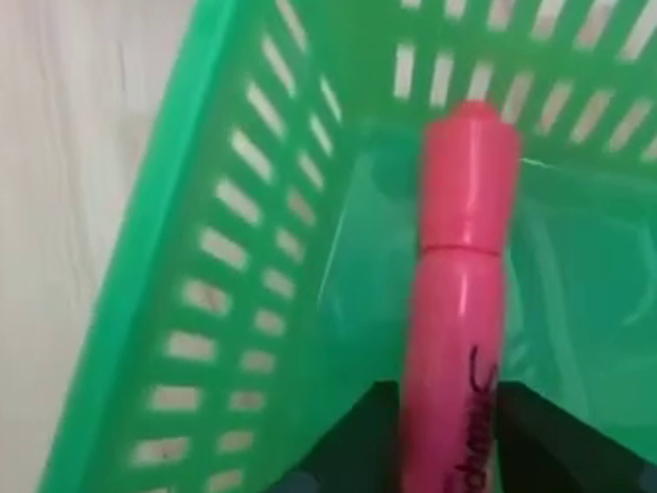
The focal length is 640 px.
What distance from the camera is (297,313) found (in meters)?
0.12

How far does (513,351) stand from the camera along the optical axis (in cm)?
12.3

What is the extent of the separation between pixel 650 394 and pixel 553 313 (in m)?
0.03

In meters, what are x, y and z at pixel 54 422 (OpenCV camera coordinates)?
(-0.054, 0.035, 0.130)

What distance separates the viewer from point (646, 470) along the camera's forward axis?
6.7 cm

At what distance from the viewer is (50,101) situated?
0.474 ft

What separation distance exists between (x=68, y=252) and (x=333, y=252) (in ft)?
0.18

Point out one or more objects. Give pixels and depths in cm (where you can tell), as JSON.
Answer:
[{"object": "pink marker", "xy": [464, 331], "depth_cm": 9.1}, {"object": "basket", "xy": [208, 309]}]

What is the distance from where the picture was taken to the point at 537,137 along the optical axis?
0.13 meters

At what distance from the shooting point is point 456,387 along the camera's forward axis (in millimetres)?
89

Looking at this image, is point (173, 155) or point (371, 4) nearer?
point (173, 155)

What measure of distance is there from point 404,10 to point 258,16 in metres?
0.03

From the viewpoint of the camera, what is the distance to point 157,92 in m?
0.14

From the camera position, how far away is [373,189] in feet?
0.43

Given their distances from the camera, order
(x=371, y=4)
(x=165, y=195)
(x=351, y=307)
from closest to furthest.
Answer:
(x=165, y=195)
(x=371, y=4)
(x=351, y=307)

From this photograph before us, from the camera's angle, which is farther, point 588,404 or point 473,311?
point 588,404

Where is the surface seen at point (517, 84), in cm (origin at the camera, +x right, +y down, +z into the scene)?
(3.4, -2.9, 11.6)
